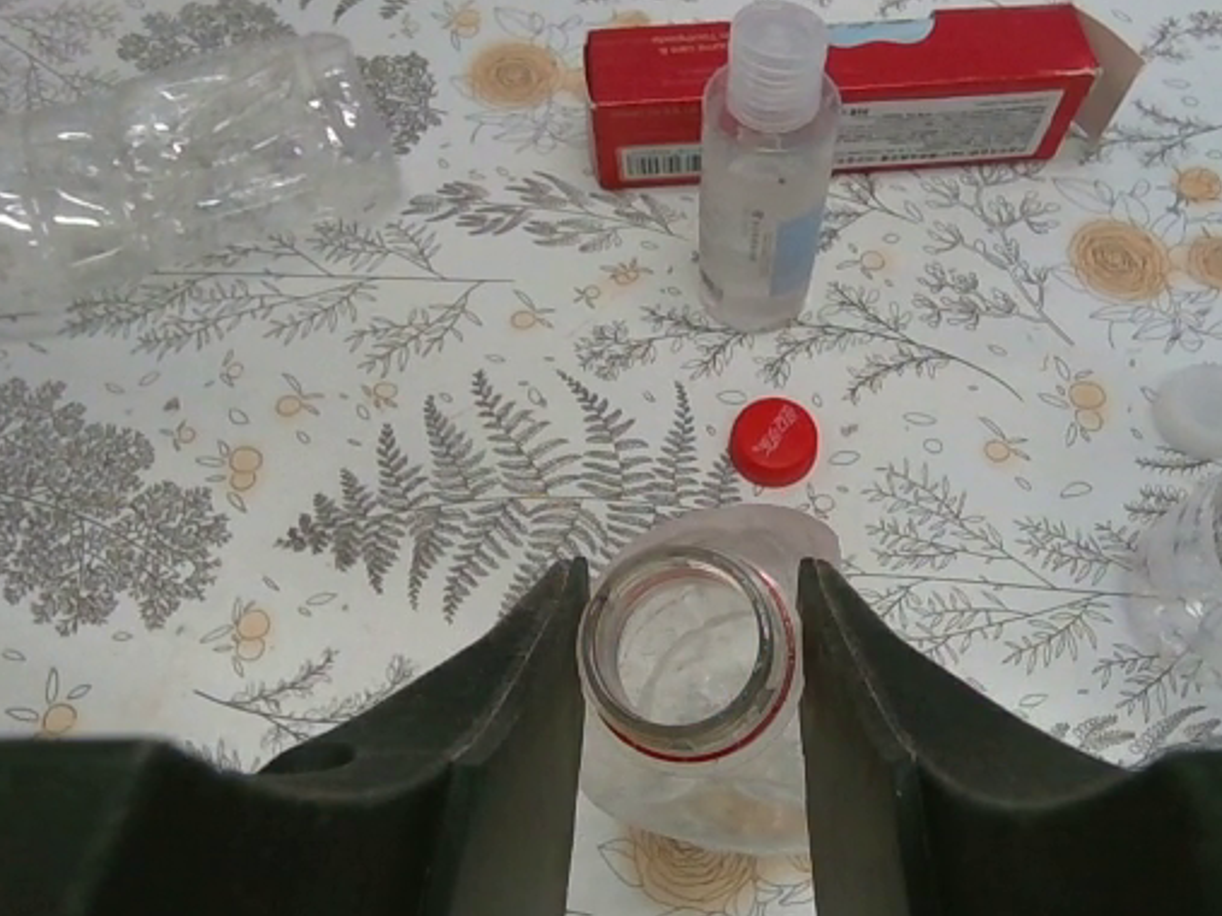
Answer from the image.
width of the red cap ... 30 mm
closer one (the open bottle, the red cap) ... the open bottle
